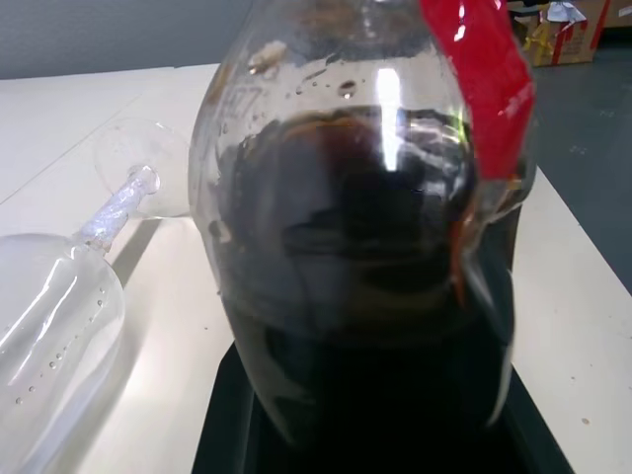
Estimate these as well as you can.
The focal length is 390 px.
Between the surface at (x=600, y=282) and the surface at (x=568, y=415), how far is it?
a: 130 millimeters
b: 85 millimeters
b: 85 millimeters

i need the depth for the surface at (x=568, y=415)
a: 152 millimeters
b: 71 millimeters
a: 152 millimeters

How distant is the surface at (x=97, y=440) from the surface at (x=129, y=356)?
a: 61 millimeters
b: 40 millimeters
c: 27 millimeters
b: 40 millimeters

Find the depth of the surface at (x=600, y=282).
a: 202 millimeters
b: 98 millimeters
a: 202 millimeters

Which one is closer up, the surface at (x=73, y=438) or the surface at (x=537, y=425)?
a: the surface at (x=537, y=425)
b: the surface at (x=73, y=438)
a: the surface at (x=537, y=425)

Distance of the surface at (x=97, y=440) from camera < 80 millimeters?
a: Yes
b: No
b: No

